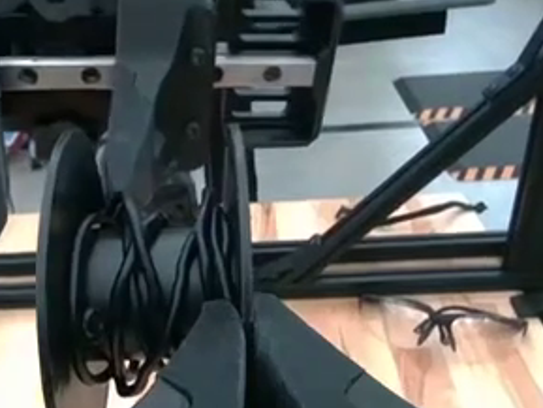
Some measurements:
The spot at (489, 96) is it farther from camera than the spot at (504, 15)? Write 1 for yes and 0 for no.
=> 0
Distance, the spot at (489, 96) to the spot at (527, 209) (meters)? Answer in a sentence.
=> From the spot at (489, 96) to the spot at (527, 209) it is 0.12 m.
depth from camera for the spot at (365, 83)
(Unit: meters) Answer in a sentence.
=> From where the picture was taken, the spot at (365, 83) is about 3.05 m away.
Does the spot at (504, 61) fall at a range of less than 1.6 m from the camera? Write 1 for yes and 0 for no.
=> 0
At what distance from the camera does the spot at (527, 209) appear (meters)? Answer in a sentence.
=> The estimated depth of the spot at (527, 209) from the camera is 0.58 m.
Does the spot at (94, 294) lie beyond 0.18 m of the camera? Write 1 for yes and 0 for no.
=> 0
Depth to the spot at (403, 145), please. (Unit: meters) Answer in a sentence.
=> The distance between the camera and the spot at (403, 145) comes out to 2.49 m.
